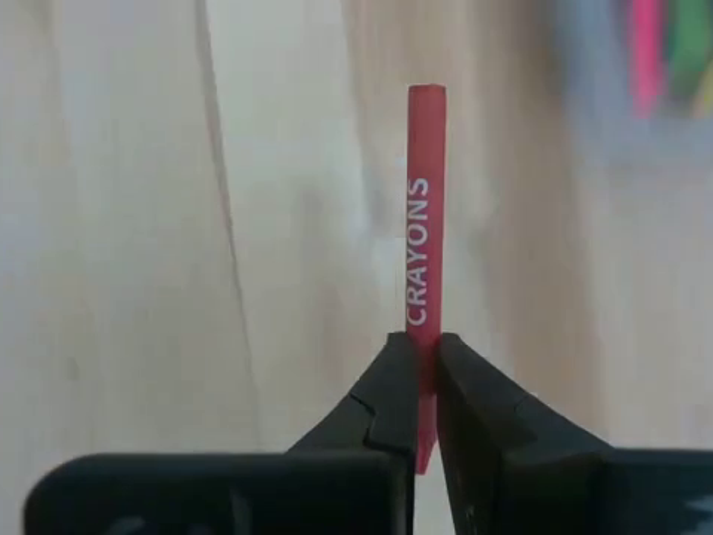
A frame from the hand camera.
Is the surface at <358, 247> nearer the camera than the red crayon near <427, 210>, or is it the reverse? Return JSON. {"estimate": "red crayon near <427, 210>"}
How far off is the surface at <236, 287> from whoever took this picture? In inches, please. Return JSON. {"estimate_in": 6}
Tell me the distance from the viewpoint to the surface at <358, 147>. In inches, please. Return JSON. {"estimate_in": 6}
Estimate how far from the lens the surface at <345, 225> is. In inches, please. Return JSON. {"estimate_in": 6}
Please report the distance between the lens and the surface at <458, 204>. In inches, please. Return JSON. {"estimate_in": 6}
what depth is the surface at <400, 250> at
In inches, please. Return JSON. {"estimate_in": 6}
